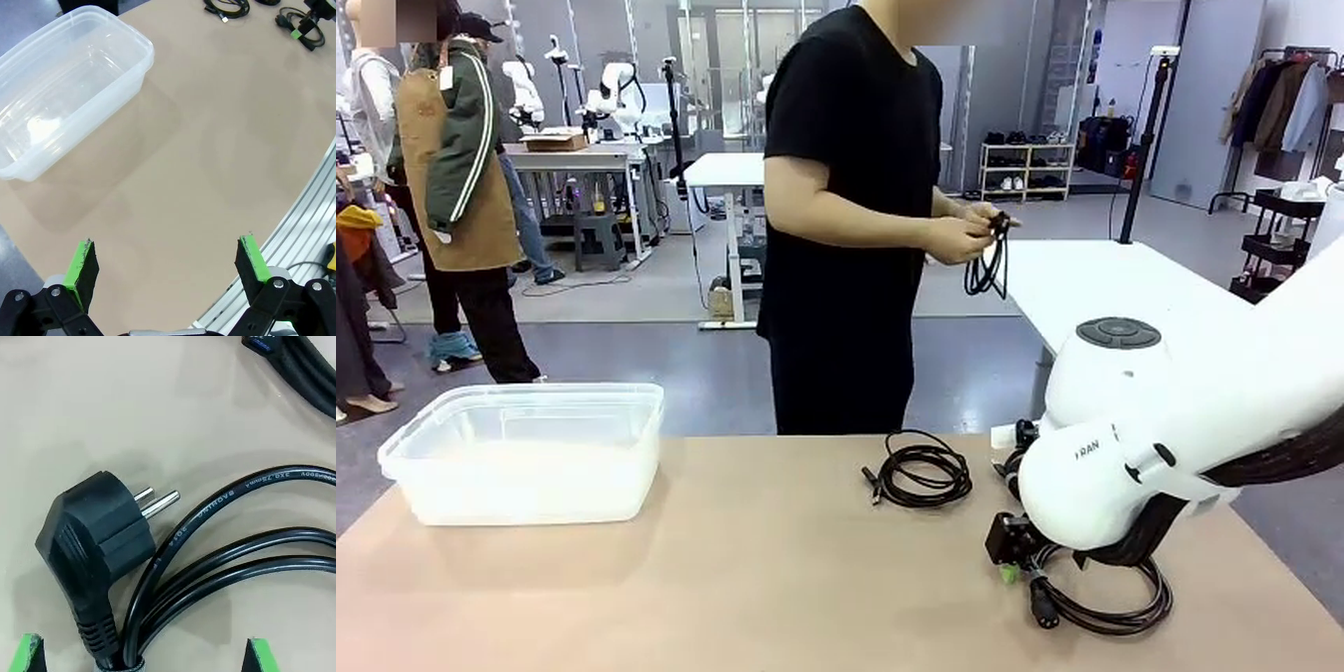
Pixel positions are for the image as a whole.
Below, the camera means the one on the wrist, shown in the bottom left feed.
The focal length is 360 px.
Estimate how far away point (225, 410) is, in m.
0.14
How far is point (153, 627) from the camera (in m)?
0.15
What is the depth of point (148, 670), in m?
0.16
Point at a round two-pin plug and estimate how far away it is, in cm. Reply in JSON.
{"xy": [99, 536], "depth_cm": 12.0}
